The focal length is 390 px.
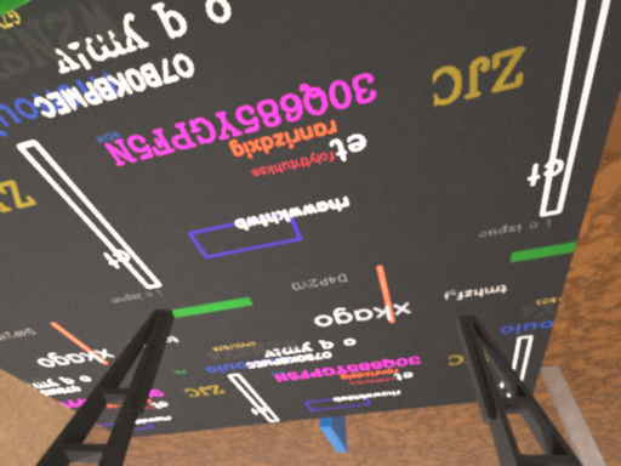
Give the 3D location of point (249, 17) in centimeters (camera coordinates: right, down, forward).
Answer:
(-3.6, -12.8, 23.2)

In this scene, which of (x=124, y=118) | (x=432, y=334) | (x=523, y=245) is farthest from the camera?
(x=432, y=334)

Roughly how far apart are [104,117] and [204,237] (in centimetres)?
12.9

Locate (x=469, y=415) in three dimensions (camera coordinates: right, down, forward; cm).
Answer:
(100.3, 114.8, 244.9)

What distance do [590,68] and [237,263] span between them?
12.53 inches

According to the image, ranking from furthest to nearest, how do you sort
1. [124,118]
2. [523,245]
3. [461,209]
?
[523,245] > [461,209] > [124,118]

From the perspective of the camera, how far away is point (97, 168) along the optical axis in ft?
1.007

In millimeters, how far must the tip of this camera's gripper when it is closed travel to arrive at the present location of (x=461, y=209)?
252

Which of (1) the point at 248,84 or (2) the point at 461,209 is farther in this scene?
(2) the point at 461,209

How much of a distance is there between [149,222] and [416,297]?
0.926 feet

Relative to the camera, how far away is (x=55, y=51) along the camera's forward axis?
0.245 metres

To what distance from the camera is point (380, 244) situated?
367 mm

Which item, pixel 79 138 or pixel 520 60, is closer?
pixel 520 60

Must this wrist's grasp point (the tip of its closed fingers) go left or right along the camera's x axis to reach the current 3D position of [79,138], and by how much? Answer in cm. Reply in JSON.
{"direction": "left", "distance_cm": 17.3}

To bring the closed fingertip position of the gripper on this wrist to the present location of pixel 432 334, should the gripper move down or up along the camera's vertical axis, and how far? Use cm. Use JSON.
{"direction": "down", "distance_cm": 9.7}

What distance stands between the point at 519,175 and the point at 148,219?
0.314m

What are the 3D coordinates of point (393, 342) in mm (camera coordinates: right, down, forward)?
(105, 138, 491)

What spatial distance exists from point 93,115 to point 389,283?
30.3cm

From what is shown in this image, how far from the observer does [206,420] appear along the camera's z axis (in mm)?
672

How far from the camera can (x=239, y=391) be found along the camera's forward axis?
0.591 metres

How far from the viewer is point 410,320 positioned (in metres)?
0.456

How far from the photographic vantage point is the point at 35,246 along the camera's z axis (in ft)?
1.215

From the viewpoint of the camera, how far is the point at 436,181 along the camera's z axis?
31.5 cm

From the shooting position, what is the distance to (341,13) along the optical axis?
0.230m

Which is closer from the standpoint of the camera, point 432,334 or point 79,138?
point 79,138

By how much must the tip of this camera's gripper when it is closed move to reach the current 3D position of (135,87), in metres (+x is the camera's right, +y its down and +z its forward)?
(-0.119, -0.124, 0.137)

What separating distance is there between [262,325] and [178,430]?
38.9 centimetres
